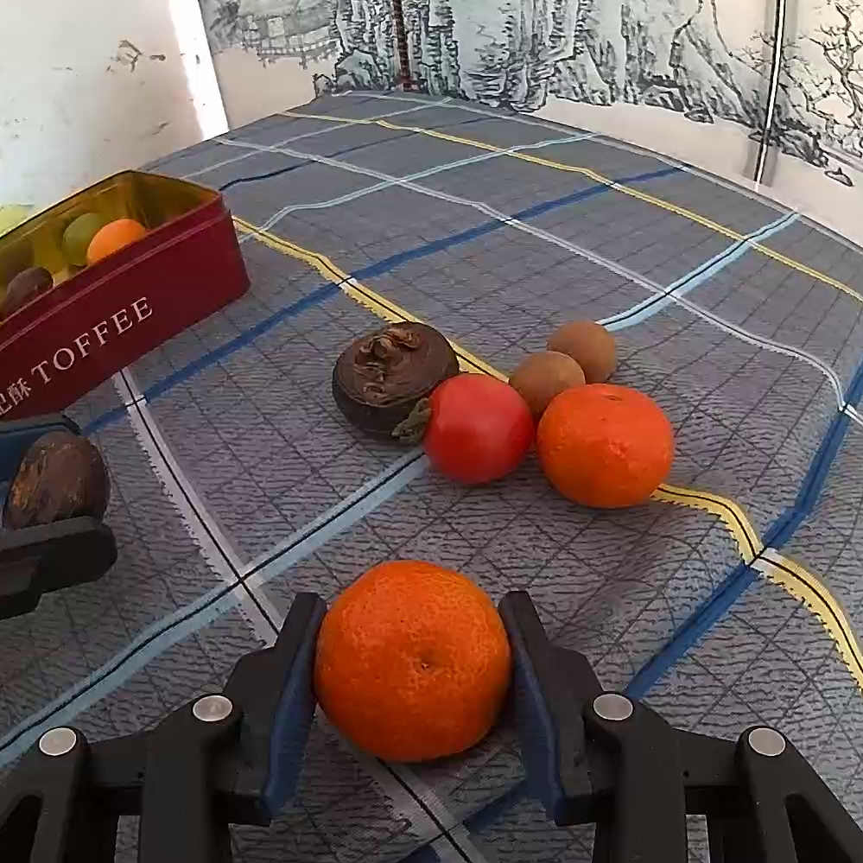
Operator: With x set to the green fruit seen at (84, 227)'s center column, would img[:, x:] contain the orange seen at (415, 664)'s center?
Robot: yes
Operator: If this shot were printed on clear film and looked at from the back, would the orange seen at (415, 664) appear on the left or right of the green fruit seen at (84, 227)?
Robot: left
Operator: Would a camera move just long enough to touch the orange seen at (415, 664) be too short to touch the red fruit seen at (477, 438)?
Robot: yes
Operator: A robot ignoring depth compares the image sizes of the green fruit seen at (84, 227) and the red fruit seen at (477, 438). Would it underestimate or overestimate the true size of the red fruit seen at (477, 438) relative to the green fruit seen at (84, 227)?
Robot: overestimate
